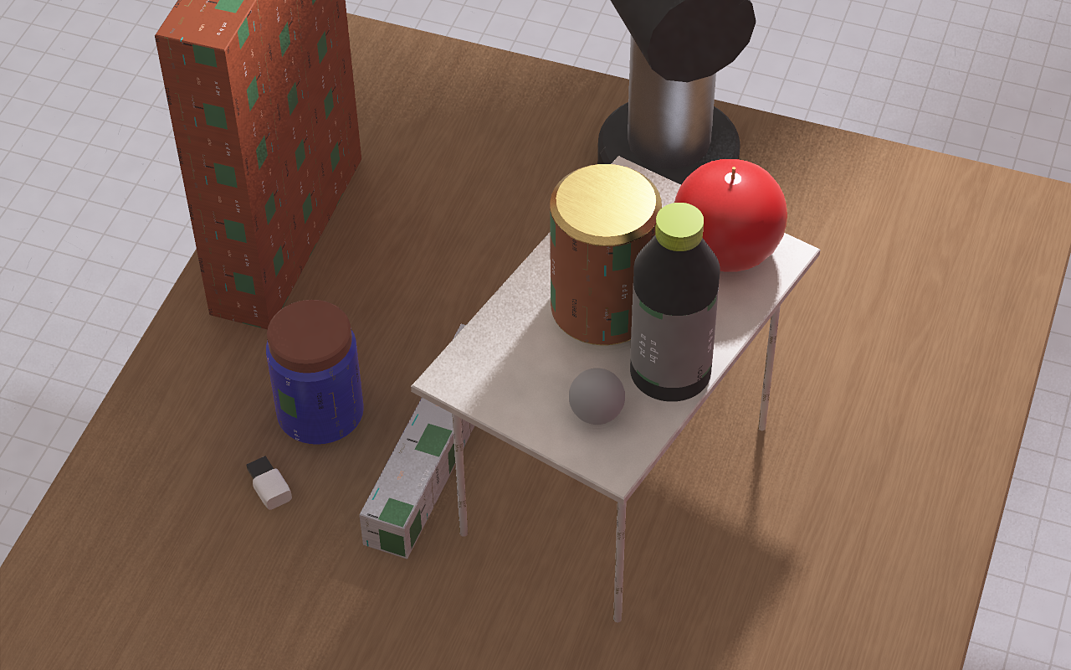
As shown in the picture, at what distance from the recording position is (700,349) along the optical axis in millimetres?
1397

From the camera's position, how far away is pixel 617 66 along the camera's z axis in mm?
3058

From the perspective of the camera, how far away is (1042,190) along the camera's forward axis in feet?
5.973

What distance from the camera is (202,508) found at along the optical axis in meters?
1.615

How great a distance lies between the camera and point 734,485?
1624 mm

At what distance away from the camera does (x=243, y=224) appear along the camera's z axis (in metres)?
1.635

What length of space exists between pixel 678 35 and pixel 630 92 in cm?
12.3

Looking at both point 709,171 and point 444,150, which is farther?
point 444,150

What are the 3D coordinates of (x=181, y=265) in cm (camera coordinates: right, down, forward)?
(-47.1, -9.3, 281.9)

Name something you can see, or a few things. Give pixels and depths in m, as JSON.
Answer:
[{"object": "bottle", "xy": [674, 307], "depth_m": 1.356}, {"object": "box", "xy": [259, 139], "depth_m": 1.600}]

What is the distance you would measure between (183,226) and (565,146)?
1123mm

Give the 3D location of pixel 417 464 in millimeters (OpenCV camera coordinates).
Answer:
(-88, 97, 1589)

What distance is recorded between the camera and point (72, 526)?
1.605 m

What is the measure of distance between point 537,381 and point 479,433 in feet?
0.739

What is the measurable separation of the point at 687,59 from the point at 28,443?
1265mm

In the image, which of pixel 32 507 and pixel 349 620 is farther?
pixel 32 507

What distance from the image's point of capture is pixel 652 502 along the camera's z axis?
1.614m

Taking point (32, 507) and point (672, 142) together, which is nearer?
point (672, 142)
